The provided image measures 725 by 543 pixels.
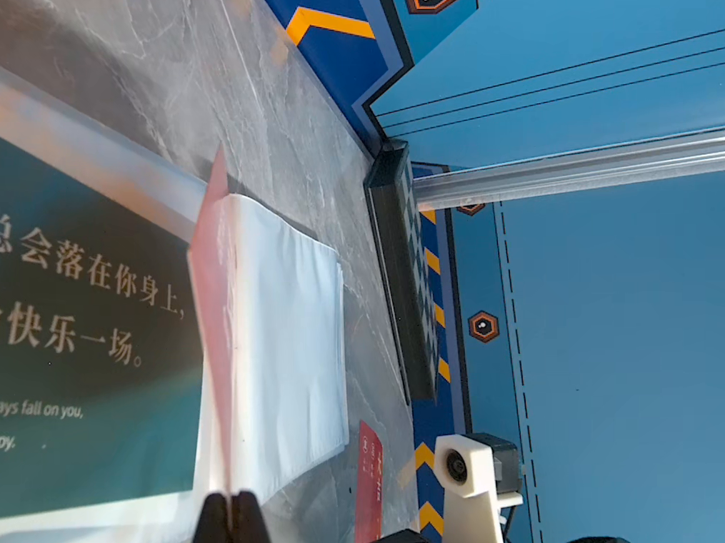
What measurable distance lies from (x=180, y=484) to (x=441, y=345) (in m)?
0.72

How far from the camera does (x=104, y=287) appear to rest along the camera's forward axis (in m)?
0.14

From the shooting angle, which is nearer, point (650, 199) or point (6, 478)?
point (6, 478)

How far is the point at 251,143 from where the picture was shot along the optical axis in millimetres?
307

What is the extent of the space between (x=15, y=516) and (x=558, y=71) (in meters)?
0.62

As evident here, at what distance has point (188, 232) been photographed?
0.648 ft

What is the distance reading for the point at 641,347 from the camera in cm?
79.9

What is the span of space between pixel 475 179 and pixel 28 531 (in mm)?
817

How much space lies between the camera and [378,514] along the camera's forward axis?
1.730 ft

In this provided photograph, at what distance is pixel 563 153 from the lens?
2.702 ft

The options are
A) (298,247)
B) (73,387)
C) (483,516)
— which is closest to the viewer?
(73,387)

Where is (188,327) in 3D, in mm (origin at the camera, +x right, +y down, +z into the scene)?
(-71, 22, 187)

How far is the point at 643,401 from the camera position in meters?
0.79

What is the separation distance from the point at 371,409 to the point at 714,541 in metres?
0.49

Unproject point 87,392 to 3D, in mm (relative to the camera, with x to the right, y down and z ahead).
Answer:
(-84, 35, 133)

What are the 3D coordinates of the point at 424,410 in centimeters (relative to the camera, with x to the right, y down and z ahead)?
(8.6, 20.7, 83.5)

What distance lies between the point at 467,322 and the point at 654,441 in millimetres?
263

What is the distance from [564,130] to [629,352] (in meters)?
0.31

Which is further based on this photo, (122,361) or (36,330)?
(122,361)

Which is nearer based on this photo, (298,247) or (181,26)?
(181,26)

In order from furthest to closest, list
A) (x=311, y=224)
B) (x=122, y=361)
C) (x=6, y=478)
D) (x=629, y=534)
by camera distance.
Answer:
(x=629, y=534) → (x=311, y=224) → (x=122, y=361) → (x=6, y=478)

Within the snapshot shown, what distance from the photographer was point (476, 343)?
2.795 feet

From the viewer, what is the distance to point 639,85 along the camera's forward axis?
64.7 centimetres
